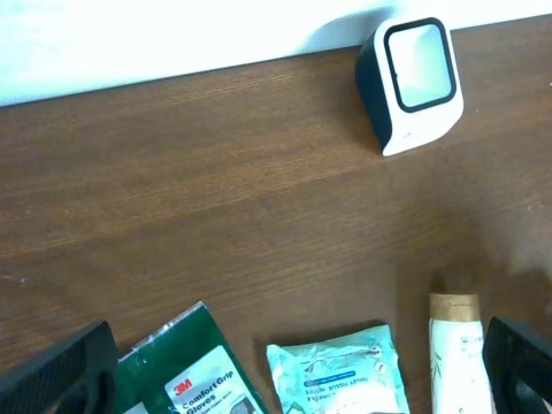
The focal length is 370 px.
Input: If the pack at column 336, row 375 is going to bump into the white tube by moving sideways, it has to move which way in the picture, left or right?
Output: right
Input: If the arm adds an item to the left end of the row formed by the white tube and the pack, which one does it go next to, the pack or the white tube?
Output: the pack
